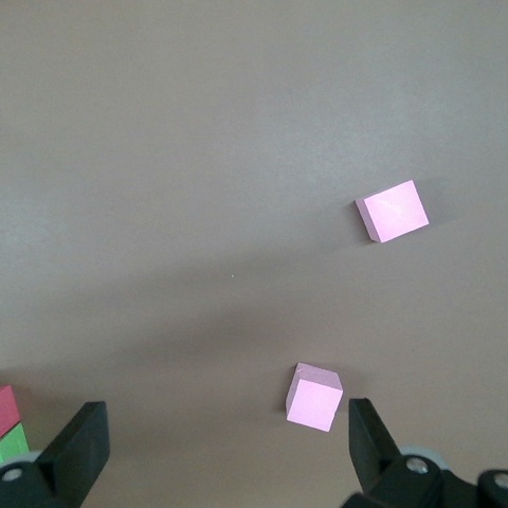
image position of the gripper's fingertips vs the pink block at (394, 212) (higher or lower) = lower
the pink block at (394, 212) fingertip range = 40 centimeters
